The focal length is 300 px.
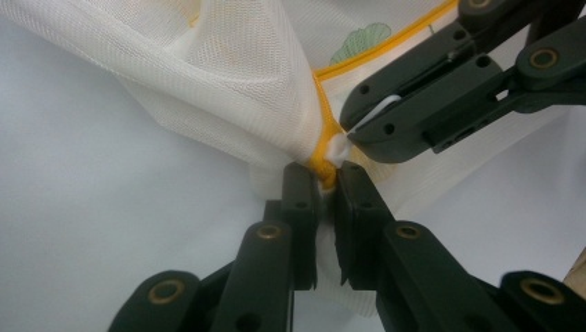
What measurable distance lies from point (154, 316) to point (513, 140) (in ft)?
0.684

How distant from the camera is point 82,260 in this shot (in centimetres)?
10.9

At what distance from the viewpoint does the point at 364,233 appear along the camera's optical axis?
0.246ft

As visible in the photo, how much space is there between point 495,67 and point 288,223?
66 mm

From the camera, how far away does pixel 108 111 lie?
0.395 feet

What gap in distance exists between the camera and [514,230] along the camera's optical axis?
0.561 feet

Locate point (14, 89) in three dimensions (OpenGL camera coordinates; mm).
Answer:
(-105, 29, -113)

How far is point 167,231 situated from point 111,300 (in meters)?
0.031

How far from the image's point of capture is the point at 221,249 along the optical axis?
124mm

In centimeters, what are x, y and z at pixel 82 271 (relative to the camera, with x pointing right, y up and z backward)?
(-7.7, -3.9, -10.9)

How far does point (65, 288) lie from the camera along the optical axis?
4.20 inches

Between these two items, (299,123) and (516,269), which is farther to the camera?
(516,269)

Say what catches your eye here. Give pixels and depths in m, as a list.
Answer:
- bag (208,76): 0.089 m

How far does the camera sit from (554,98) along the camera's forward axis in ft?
0.246

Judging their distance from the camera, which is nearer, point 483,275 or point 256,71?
point 256,71

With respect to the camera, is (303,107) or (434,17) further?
(434,17)

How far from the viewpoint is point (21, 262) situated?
104 millimetres

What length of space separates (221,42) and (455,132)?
7.6 cm
